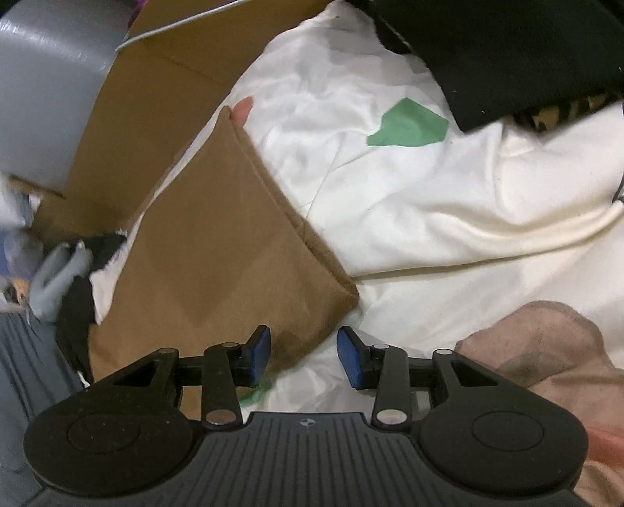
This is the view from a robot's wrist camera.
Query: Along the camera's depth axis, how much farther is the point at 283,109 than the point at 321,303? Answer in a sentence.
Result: The point at 283,109 is farther from the camera than the point at 321,303 by 97mm.
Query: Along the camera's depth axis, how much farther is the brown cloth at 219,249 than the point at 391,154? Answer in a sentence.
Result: The brown cloth at 219,249 is farther from the camera than the point at 391,154 by 89mm.
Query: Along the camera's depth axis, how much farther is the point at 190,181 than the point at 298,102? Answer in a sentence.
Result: The point at 190,181 is farther from the camera than the point at 298,102 by 92mm.
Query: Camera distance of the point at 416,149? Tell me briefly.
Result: The camera is separated from the point at 416,149 by 143mm.
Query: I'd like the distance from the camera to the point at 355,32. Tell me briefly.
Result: The depth of the point at 355,32 is 204mm.
